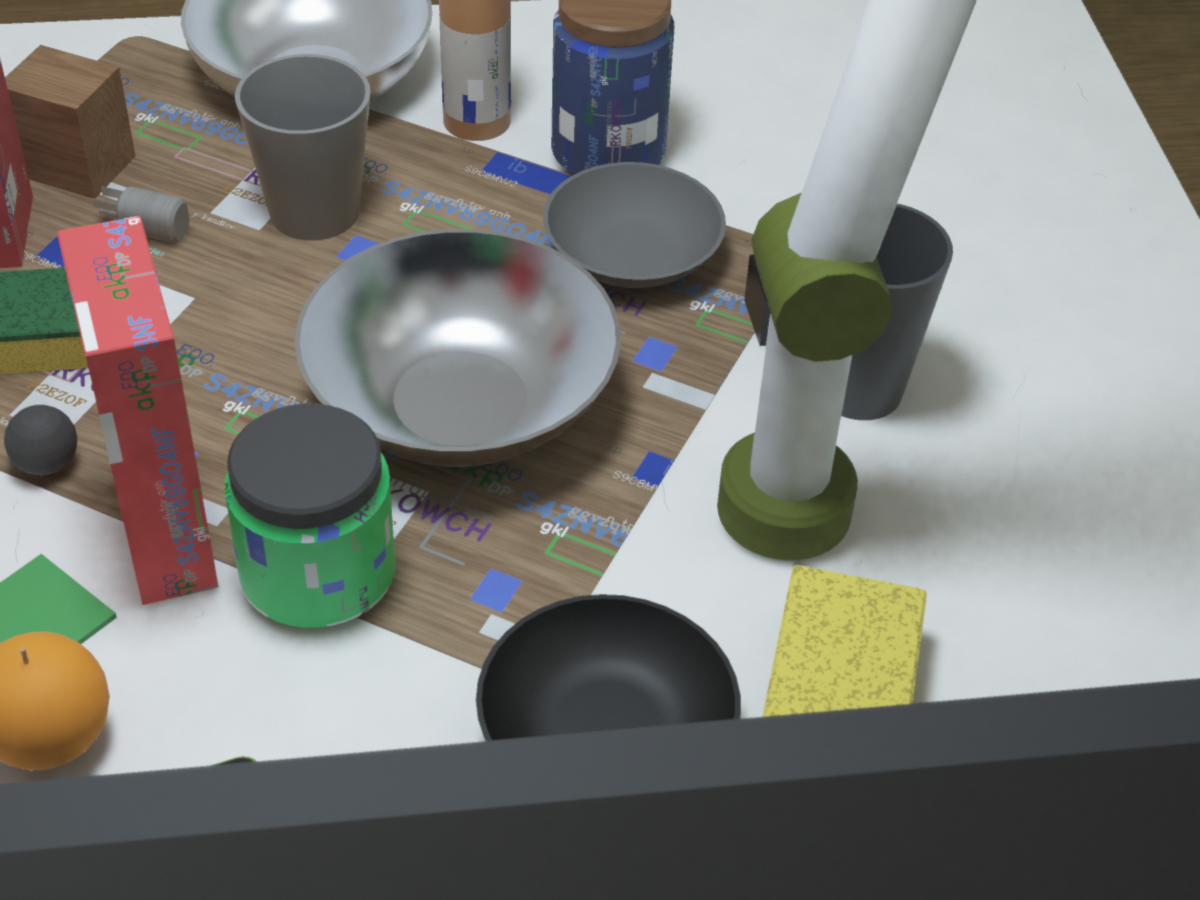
* **lens-to-charger near x=153, y=209 distance (centimetres):** 119.2
* **farther target (the bowl near x=634, y=223, the spot at pixel x=1042, y=541):** bowl near x=634, y=223
* **the bowl near x=634, y=223 distance from the charger near x=153, y=209 (centimetres):** 30.8
* **depth reading for the box near x=140, y=406 (centimetres):** 90.6
* **the ball near x=40, y=439 depth (from camera) (centimetres):** 104.2
* **the spot at pixel x=886, y=492 to the box near x=140, y=406 dist (centimetres):** 42.7
* **true distance the ball near x=40, y=439 to the spot at pixel x=104, y=723 (centimetres):** 19.0
